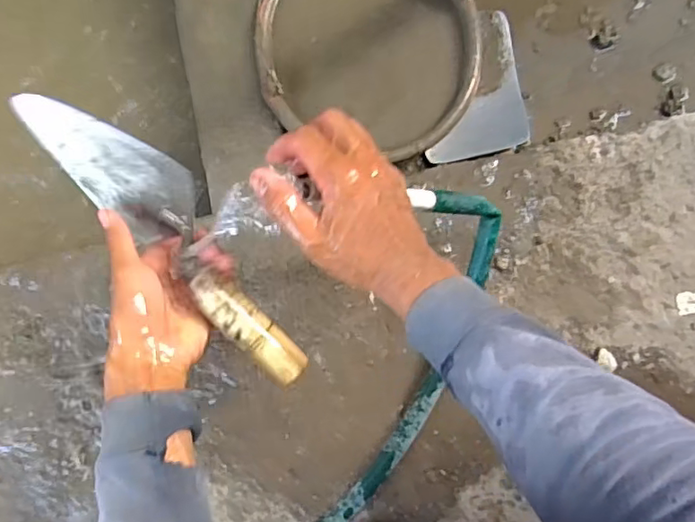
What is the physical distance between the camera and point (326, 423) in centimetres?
62.1

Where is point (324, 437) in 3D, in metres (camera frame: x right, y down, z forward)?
(-0.026, 0.192, 0.617)

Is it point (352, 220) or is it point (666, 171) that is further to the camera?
point (666, 171)

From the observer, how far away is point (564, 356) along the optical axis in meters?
0.363

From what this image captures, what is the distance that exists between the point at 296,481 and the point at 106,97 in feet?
1.939

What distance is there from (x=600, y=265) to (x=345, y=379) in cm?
30.0

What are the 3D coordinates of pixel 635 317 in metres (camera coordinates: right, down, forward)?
(0.301, 0.061, 0.623)

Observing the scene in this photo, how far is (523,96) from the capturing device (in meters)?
0.929

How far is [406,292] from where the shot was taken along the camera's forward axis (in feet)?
1.361

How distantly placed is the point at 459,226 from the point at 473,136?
302mm

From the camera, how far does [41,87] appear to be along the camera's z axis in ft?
2.730

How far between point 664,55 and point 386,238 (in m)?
0.760

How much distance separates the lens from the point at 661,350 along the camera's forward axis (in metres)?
0.625

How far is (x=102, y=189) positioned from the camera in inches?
19.86

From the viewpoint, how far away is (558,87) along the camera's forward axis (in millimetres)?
928

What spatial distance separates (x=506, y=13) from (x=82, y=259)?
2.382 feet

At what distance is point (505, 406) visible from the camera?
363 mm

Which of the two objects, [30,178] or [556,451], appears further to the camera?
[30,178]

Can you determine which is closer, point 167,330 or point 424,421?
point 167,330

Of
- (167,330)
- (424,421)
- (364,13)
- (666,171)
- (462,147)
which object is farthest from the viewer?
(462,147)

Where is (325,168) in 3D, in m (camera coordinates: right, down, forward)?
(-0.016, -0.064, 0.411)

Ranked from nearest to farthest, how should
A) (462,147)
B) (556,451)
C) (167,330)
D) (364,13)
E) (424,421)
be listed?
(556,451)
(167,330)
(424,421)
(364,13)
(462,147)

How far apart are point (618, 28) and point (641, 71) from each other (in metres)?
0.078
